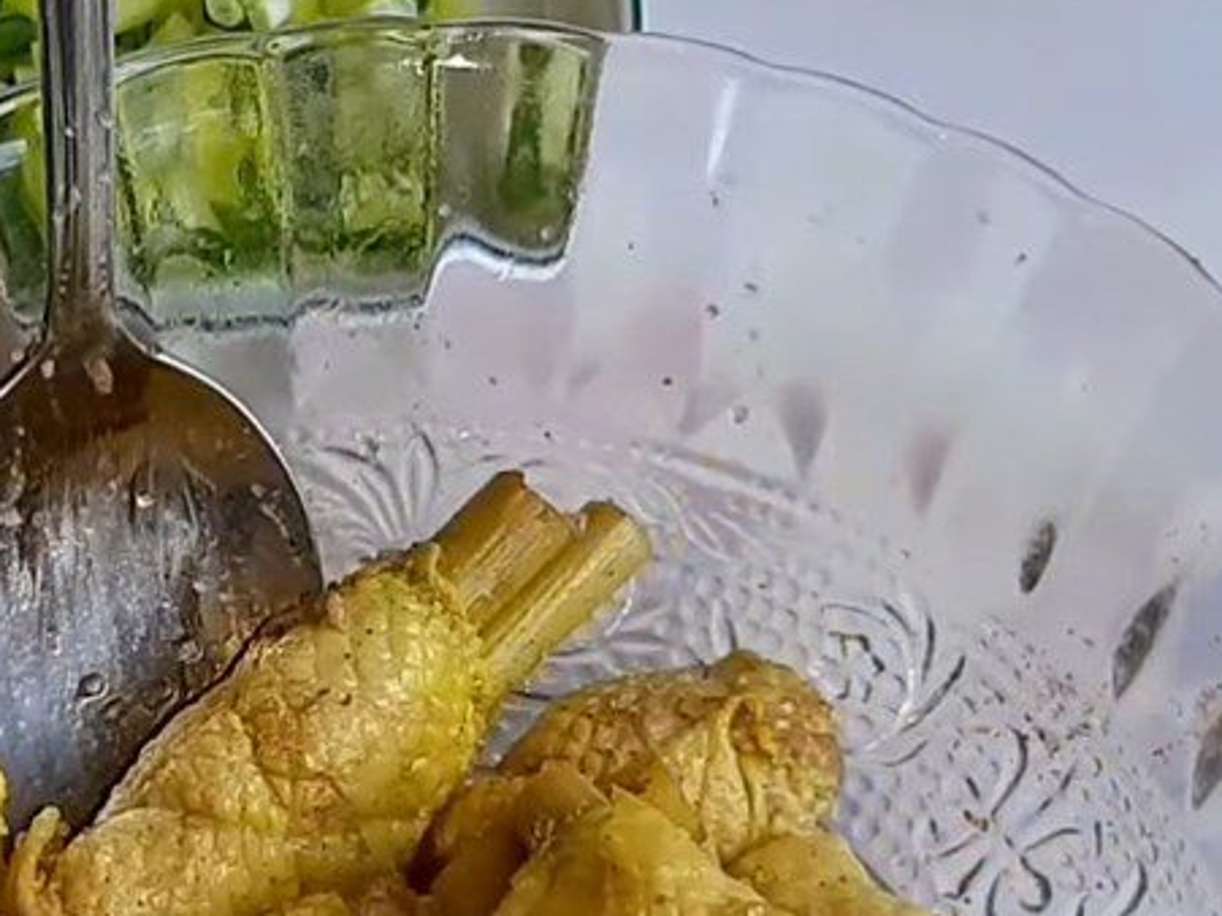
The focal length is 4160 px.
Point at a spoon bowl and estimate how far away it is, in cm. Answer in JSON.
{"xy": [93, 559], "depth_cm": 46.2}
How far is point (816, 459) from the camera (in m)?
0.491
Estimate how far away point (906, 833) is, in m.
0.477
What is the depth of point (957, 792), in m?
0.476
